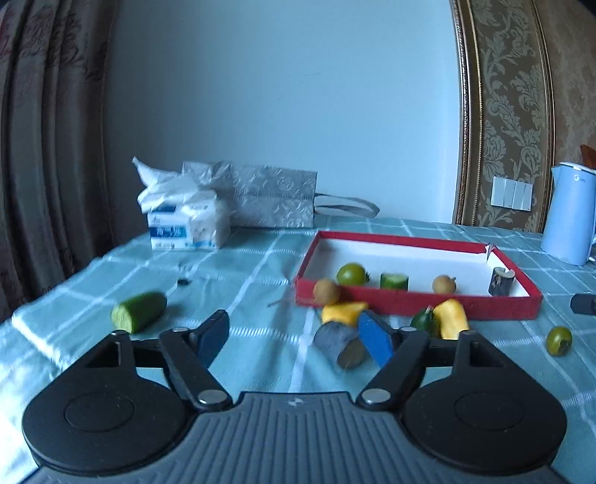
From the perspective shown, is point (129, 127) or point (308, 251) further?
point (129, 127)

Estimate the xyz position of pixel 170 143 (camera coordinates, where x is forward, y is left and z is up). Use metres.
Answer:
(0.843, 0.429, 0.360)

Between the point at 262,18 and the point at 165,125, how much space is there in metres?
0.491

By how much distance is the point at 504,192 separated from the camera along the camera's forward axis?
0.661 metres

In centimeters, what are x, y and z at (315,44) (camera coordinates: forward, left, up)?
(68.6, -6.1, 62.2)

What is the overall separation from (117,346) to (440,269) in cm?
42.3

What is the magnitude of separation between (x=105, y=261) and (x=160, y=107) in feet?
2.200

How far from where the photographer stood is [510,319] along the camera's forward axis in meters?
0.253

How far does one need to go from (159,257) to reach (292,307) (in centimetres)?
25.4

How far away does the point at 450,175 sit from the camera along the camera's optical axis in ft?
2.360

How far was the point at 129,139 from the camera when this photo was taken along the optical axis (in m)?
0.849

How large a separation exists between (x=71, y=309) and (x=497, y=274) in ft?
1.816

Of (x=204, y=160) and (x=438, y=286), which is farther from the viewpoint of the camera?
(x=204, y=160)

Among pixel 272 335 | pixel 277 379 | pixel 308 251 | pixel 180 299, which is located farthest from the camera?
pixel 308 251

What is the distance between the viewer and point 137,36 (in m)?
0.706

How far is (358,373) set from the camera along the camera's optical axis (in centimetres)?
20.9

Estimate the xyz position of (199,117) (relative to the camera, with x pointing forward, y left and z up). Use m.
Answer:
(0.804, 0.312, 0.429)

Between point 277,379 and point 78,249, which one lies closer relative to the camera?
point 277,379

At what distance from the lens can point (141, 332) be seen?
0.243m

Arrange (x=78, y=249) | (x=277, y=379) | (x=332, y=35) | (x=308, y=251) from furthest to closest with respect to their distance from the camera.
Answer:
(x=78, y=249) → (x=332, y=35) → (x=308, y=251) → (x=277, y=379)

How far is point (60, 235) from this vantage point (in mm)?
643

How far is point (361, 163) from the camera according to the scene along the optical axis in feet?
2.604

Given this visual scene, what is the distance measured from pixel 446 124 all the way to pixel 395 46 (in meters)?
0.292
